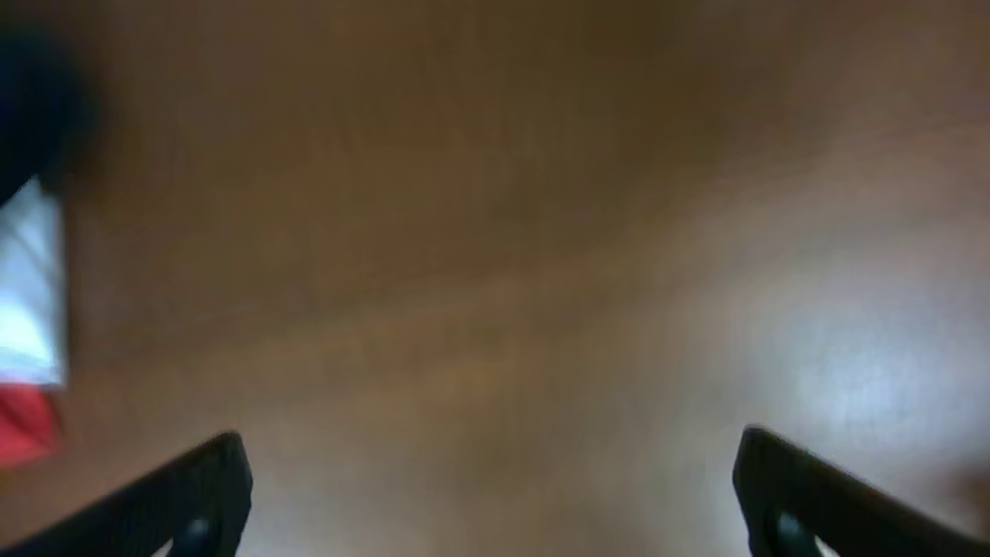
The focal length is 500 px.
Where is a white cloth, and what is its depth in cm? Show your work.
Position in the image: (33, 262)
Opposite edges: (33, 178), (33, 382)
Apparent size = 382 - 178 = 204 px
True size ≈ 12.6 cm
Depth = focal length × true size / apparent size = 500 × 12.6 / 204 = 30.9 cm
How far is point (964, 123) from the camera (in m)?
0.364
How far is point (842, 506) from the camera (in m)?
0.067
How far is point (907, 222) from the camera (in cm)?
36.4
